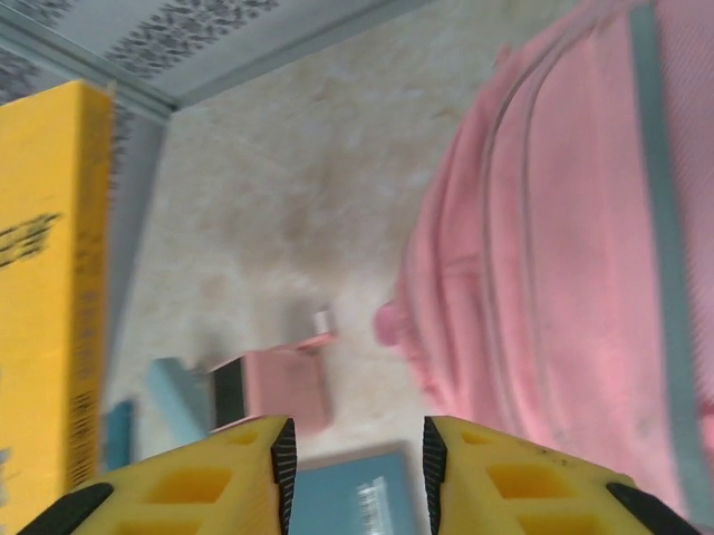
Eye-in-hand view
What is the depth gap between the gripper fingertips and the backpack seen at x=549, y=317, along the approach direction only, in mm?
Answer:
Roughly 104 mm ahead of the tips.
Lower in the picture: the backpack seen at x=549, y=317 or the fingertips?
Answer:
In the picture, the fingertips appear lower than the backpack seen at x=549, y=317.
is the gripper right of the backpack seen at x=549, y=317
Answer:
no
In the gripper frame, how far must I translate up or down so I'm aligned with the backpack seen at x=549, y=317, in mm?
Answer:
You'd move 34 mm down.
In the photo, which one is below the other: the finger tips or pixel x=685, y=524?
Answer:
In the photo, pixel x=685, y=524 is below the finger tips.
